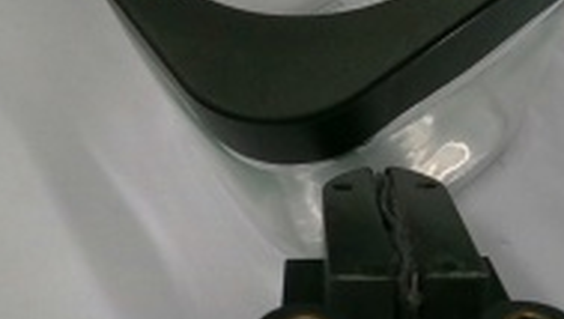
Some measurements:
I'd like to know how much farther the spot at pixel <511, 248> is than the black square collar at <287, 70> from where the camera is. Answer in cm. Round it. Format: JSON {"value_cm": 7}
